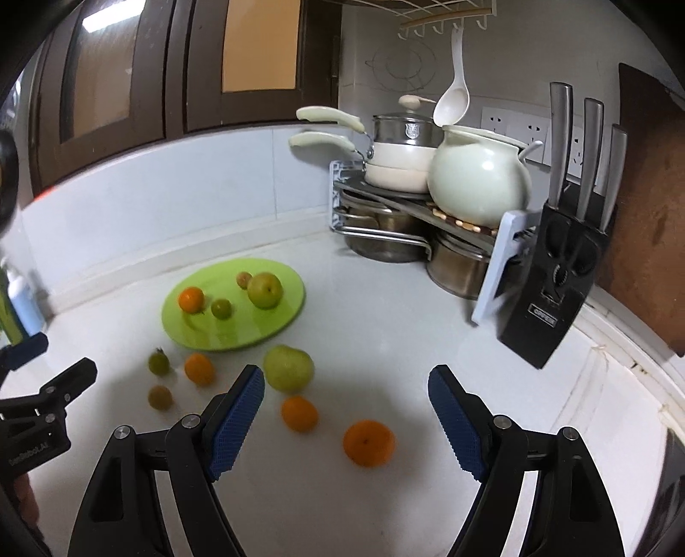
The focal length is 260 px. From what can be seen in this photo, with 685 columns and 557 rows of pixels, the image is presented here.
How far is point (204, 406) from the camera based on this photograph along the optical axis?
8.87 inches

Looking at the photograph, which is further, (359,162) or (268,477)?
(359,162)

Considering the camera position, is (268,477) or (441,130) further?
(441,130)

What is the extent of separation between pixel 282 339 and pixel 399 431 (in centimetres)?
17.5

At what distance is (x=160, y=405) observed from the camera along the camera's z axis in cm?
20.4

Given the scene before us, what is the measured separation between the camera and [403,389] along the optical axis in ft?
0.855

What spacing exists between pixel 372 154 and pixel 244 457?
0.482 meters

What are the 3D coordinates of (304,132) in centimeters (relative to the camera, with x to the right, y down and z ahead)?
(-8.6, -33.2, 46.1)

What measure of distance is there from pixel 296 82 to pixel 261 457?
0.681m

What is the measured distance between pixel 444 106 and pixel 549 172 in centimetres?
21.7

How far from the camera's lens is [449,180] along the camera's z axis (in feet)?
0.973

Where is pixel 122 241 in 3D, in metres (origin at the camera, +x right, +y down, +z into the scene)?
(-0.433, -0.104, 0.364)

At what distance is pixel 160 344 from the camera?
0.948ft

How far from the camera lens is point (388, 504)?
0.522ft

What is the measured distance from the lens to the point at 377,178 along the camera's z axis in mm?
428

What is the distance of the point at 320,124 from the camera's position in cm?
52.3

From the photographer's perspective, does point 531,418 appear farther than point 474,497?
Yes

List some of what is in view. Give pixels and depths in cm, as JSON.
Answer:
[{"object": "black knife block", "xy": [556, 274], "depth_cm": 22.7}, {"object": "lime green plate", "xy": [274, 319], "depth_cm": 32.6}, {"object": "green apple", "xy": [287, 368], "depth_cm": 23.2}, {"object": "white pot", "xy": [479, 180], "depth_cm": 26.7}, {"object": "pot rack", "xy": [431, 219], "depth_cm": 34.1}]
